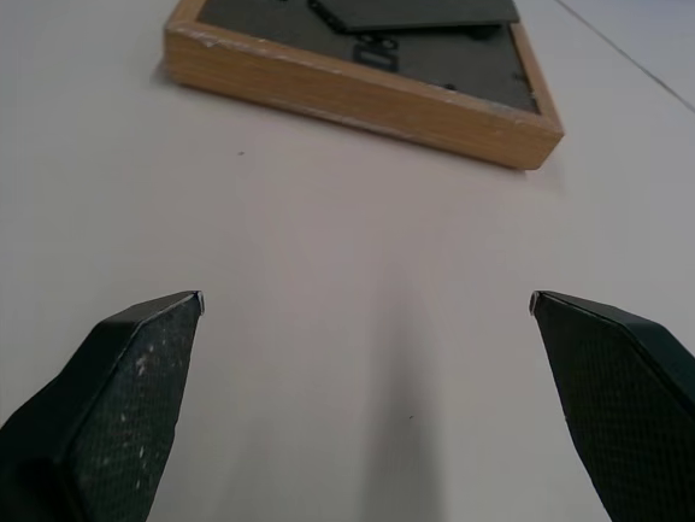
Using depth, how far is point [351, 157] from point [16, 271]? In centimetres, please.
Approximately 13.0cm.
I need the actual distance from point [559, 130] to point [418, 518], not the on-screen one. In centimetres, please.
Approximately 16.7cm.
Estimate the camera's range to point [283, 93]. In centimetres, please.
Approximately 19.7cm.
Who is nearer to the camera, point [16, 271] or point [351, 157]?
Point [16, 271].
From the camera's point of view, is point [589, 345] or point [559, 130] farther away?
Point [559, 130].
